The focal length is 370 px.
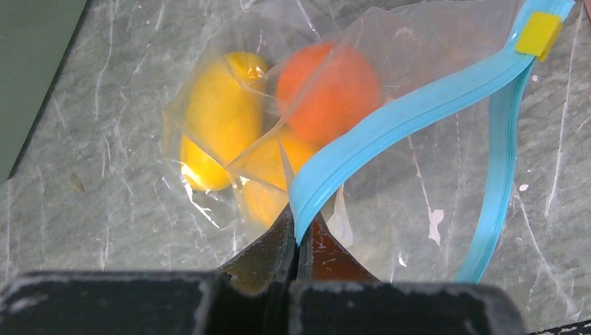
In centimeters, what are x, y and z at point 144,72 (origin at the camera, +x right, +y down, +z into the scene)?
(-14.0, -8.8, 35.4)

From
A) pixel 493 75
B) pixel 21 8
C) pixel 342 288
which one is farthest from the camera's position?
pixel 21 8

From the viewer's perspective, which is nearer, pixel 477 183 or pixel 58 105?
pixel 477 183

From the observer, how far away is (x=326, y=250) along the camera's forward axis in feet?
0.307

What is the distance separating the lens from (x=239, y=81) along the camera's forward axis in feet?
1.008

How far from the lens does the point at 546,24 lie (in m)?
0.117

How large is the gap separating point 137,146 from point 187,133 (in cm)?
6.7

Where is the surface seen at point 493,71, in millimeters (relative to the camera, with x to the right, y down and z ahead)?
(64, -31, 115)

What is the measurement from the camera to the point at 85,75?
363 millimetres

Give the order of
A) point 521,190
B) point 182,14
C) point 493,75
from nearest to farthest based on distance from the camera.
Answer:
point 493,75 → point 521,190 → point 182,14

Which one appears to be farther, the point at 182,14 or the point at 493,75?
the point at 182,14

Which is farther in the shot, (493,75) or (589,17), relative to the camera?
(589,17)

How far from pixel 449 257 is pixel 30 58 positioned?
399 millimetres

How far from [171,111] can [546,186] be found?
34.5cm

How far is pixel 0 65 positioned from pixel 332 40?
0.846 feet

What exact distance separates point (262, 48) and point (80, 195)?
23.0 cm

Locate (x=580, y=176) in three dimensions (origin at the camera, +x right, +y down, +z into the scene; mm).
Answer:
(248, 8, 305)

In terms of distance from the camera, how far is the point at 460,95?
112 millimetres

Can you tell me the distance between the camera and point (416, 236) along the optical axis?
332mm

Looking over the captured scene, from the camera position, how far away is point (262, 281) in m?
0.074

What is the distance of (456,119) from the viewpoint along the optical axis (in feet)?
1.038

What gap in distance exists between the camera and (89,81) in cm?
36.3

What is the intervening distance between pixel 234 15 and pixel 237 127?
0.110 meters
